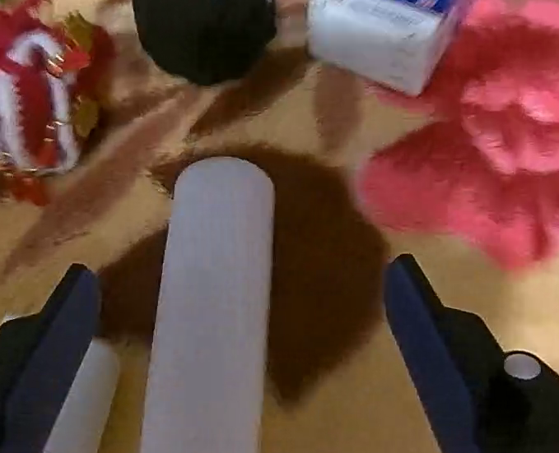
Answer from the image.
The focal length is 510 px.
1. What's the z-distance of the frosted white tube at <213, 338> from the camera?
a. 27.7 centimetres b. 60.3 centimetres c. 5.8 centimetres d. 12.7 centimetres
d
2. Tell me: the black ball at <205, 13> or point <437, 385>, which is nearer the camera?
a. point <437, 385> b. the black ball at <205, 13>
a
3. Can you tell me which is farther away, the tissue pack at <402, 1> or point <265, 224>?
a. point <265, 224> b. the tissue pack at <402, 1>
b
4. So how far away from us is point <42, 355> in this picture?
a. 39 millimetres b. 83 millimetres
b
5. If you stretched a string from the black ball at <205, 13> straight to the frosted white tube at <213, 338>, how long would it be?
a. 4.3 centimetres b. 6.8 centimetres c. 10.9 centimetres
c
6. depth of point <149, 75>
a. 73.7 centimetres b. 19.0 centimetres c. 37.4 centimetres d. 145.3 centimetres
b
